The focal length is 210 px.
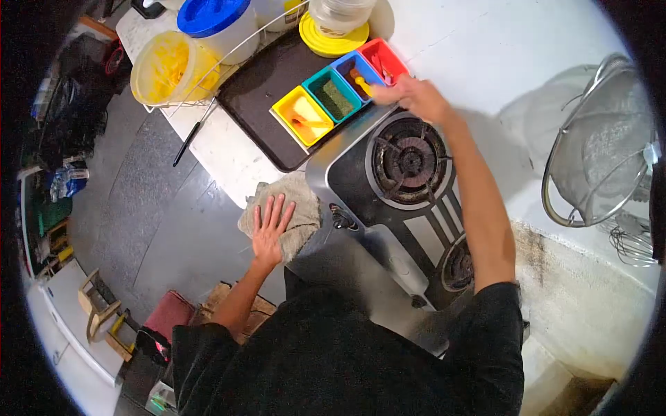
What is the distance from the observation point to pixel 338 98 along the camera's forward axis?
0.490 metres

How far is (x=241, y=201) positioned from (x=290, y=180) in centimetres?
16.3

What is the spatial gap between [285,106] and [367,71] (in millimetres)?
226

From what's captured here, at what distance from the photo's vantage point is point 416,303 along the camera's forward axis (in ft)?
2.068

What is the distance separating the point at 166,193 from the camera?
43.59 inches

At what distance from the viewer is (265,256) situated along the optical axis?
0.483 m

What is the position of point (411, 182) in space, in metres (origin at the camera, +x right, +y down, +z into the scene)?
(0.158, -0.069, 0.471)

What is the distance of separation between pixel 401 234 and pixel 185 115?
2.198 ft

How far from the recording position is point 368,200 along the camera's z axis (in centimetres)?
46.9

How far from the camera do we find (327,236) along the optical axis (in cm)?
54.9

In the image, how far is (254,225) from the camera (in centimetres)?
49.3

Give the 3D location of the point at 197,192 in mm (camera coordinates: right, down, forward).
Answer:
(-937, -130, 1138)

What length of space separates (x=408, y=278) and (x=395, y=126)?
407mm

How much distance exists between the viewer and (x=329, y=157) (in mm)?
468

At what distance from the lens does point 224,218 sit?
1.218m

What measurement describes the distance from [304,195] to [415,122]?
0.310 m

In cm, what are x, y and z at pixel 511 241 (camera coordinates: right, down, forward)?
(24.5, 4.2, 23.3)
